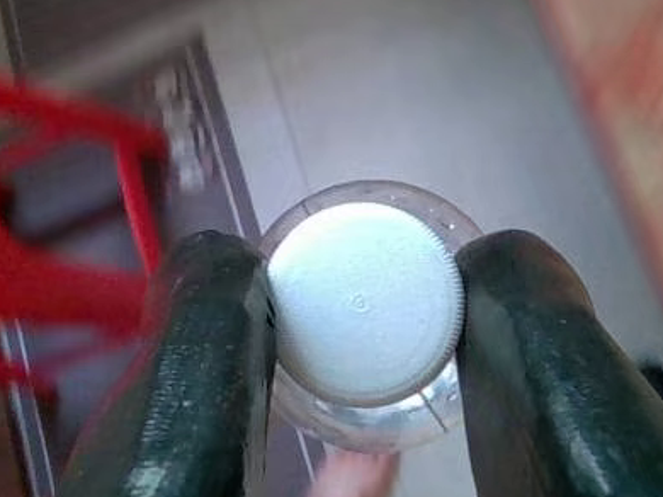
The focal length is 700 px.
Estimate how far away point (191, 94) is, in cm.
110.7
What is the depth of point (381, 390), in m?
0.096
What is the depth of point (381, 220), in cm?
9.8
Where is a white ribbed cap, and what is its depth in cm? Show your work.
Position in the image: (366, 283)
Edges: (356, 202), (380, 402)
Apparent size = sqrt((380 - 356)**2 + (402 - 202)**2) = 201 px
Real size ~ 2.8 cm
Distance from the camera = focal length * real size / apparent size = 700 * 2.8 / 201 = 9.8 cm
